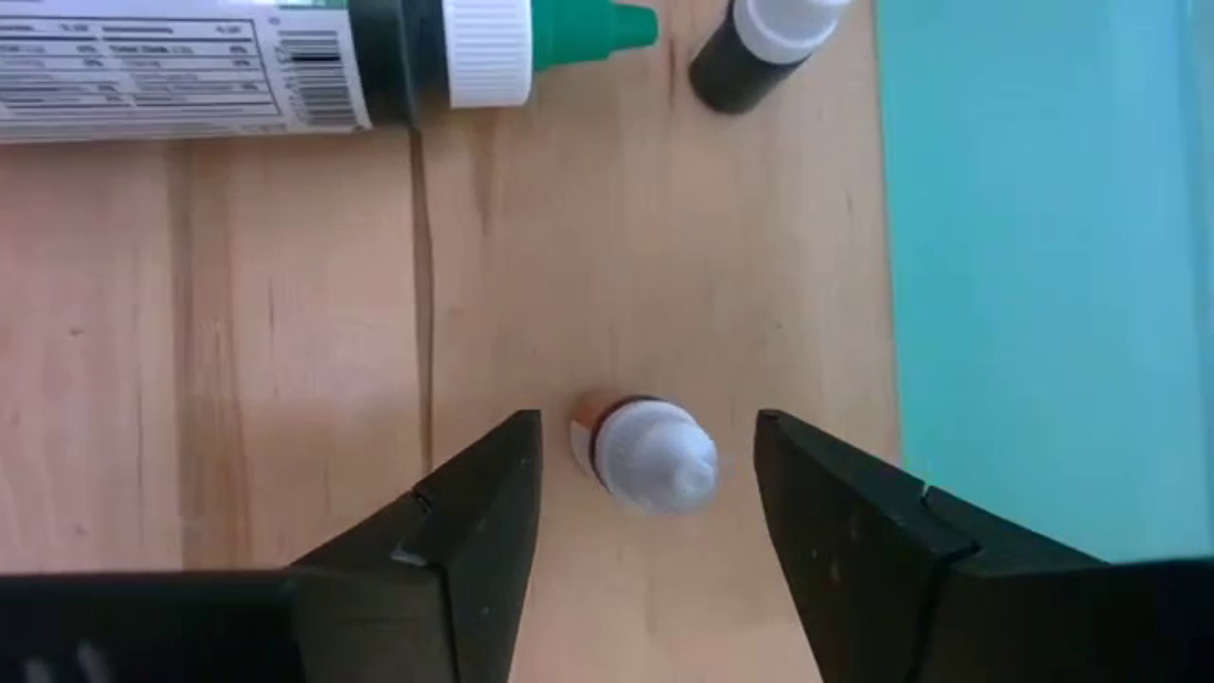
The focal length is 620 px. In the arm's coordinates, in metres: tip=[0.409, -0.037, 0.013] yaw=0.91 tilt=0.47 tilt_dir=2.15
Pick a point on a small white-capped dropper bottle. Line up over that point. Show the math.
Small white-capped dropper bottle: at (642, 452)
Going straight down, the gripper lands at: (666, 446)
Gap right in the image: about -0.006 m
Gap up in the image: about -0.001 m
Image right, in the arm's axes = (cos(yaw), sin(yaw)) = (cos(0.91), sin(0.91)) = (0.614, 0.790)
Image up, in the arm's axes = (-sin(yaw), cos(yaw)) = (-0.790, 0.614)
Move = gap right * image right + gap up * image up = -0.006 * (0.614, 0.790) + (-0.001) * (-0.790, 0.614) = (-0.003, -0.005) m
Target = tip + move = (0.409, -0.037) + (-0.003, -0.005) = (0.406, -0.042) m
Length of the move = sqrt((-0.003)^2 + (-0.005)^2) = 0.006 m
Lined up already (within 0.02 m)? 0.006 < 0.02, so yes
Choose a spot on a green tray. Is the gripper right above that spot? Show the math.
Green tray: at (1053, 266)
Going straight down, the gripper lands at: (666, 446)
Gap right in the image: about 0.109 m
Gap up in the image: about 0.041 m
Image right, in the arm's axes = (cos(yaw), sin(yaw)) = (cos(0.91), sin(0.91)) = (0.614, 0.790)
Image up, in the arm's axes = (-sin(yaw), cos(yaw)) = (-0.790, 0.614)
Move = gap right * image right + gap up * image up = 0.109 * (0.614, 0.790) + 0.041 * (-0.790, 0.614) = (0.035, 0.111) m
Target = tip + move = (0.409, -0.037) + (0.035, 0.111) = (0.444, 0.074) m
Length of the move = sqrt(0.035^2 + 0.111^2) = 0.116 m
Lined up (within 0.02 m)? 0.116 >= 0.02, so no
